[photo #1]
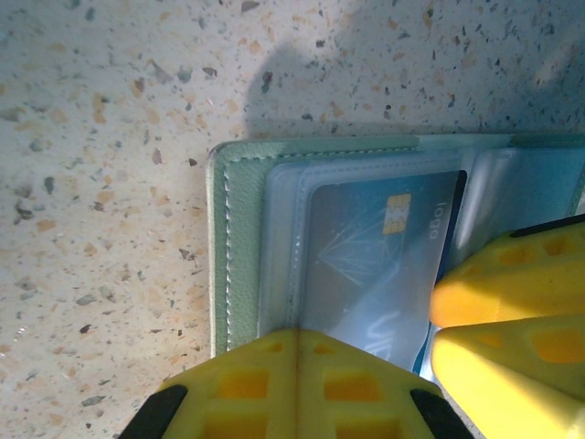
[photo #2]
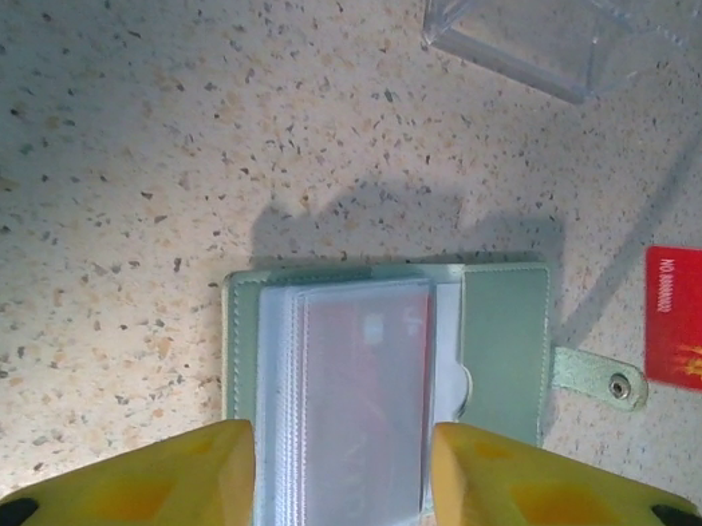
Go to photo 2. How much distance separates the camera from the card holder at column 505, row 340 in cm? The card holder at column 505, row 340 is at a depth of 22.9 centimetres.
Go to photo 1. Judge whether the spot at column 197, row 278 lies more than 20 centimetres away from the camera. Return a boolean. False
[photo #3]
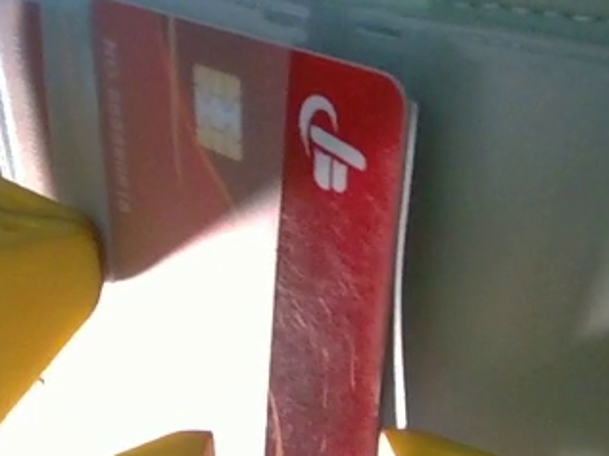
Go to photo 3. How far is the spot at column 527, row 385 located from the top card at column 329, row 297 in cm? The estimated distance from the top card at column 329, row 297 to the spot at column 527, row 385 is 2.5 centimetres.
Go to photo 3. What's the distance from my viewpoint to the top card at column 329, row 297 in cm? The top card at column 329, row 297 lies at roughly 9.5 centimetres from the camera.
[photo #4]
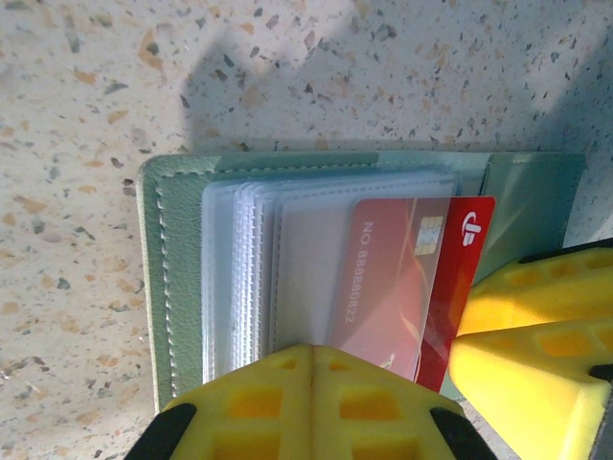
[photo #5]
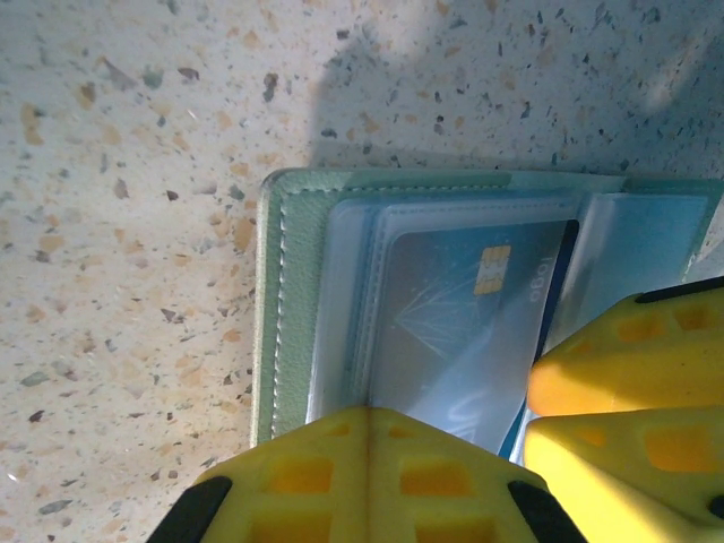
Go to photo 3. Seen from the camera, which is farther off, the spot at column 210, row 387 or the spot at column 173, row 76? As for the spot at column 210, row 387 and the spot at column 173, row 76, the farther away is the spot at column 210, row 387.
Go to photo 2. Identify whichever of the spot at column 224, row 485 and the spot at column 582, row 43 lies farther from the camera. Between the spot at column 224, row 485 and the spot at column 582, row 43, the greater distance from the camera belongs to the spot at column 582, row 43.
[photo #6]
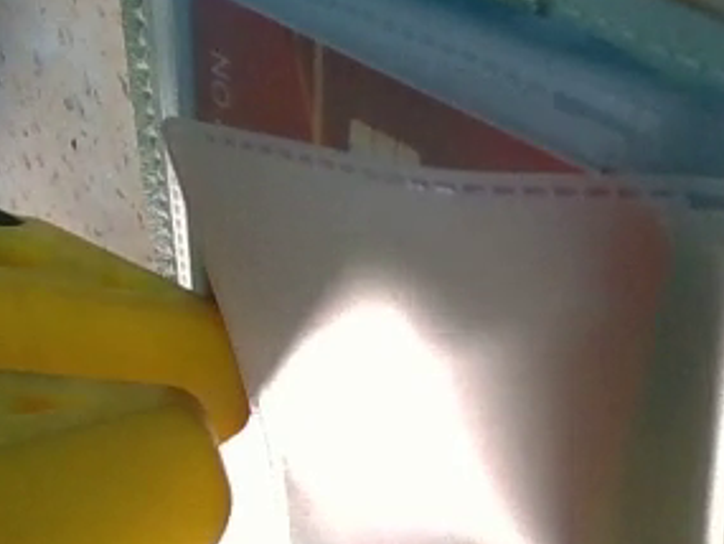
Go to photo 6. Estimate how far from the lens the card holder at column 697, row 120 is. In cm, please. Seen from the camera, the card holder at column 697, row 120 lies at a depth of 6.6 centimetres.
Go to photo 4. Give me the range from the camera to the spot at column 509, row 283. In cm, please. Looking through the camera, the spot at column 509, row 283 is about 13.2 centimetres away.
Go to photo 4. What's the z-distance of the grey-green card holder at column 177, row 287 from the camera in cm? The grey-green card holder at column 177, row 287 has a depth from the camera of 7.5 centimetres.
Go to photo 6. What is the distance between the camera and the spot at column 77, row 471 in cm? Looking through the camera, the spot at column 77, row 471 is about 8.3 centimetres away.
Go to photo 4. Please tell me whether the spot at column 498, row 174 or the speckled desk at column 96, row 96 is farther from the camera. Ranking the spot at column 498, row 174 and the speckled desk at column 96, row 96 by depth, the farther comes out as the spot at column 498, row 174.
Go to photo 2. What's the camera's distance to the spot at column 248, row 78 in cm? As far as I can tell, the spot at column 248, row 78 is 16.0 centimetres from the camera.
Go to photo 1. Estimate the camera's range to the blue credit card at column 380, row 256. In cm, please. The camera depth at the blue credit card at column 380, row 256 is 10.2 centimetres.
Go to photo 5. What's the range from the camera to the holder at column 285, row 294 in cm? Seen from the camera, the holder at column 285, row 294 lies at a depth of 7.5 centimetres.
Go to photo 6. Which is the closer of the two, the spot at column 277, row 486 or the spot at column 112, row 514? Of the spot at column 277, row 486 and the spot at column 112, row 514, the camera is closer to the spot at column 112, row 514.
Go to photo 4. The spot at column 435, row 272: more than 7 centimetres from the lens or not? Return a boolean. True
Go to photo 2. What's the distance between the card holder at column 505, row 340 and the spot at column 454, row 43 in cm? As the crow flies, the card holder at column 505, row 340 to the spot at column 454, row 43 is 12.6 centimetres.
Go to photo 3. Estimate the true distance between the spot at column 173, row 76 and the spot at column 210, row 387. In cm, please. The 3D distance between the spot at column 173, row 76 and the spot at column 210, row 387 comes to 5.2 centimetres.
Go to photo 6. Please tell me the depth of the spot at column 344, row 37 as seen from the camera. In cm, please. The spot at column 344, row 37 is at a depth of 8.5 centimetres.
